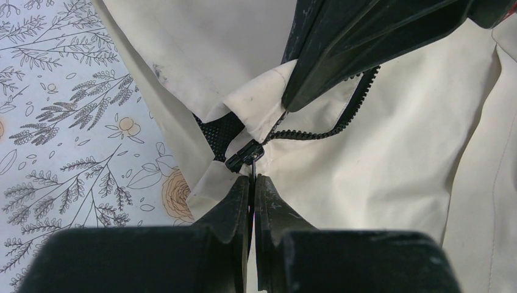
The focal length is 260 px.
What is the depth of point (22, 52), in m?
0.21
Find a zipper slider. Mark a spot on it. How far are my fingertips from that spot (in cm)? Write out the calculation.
Where the fingertips would meet: at (256, 182), depth ≈ 14.9 cm
Zipper slider: at (250, 152), depth ≈ 13.3 cm
Ahead = object depth - fingertip depth = 13.3 - 14.9 = -1.6 cm
Right of the fingertips ≈ -0.3 cm
Down from the fingertips ≈ -1.7 cm
Total distance = √(ahead² + right² + down²) = √((-1.6)² + (-0.3)² + (-1.7)²) = 2.4 cm
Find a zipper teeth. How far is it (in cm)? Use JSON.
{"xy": [286, 134], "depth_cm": 16.5}
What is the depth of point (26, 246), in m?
0.18
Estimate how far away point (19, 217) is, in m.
0.18
